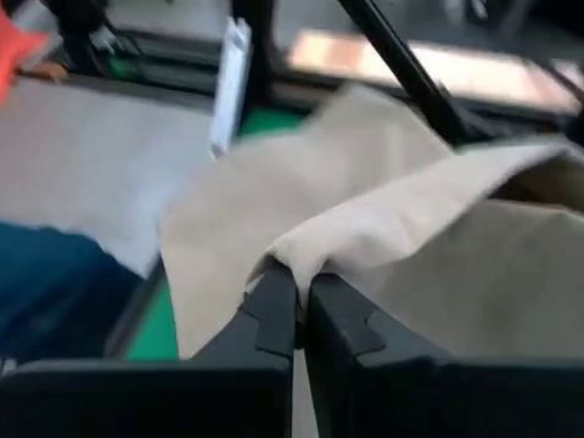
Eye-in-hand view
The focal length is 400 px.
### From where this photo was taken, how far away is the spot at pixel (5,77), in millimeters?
Somewhere near 1919 mm.

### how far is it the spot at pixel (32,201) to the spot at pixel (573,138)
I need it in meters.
About 1.686 m apart.

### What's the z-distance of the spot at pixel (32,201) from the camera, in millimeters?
Roughly 1470 mm from the viewpoint.

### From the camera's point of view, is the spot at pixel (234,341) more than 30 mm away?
Yes.

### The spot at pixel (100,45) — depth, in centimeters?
It's roughly 50.5 cm from the lens.

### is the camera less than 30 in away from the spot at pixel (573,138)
Yes.

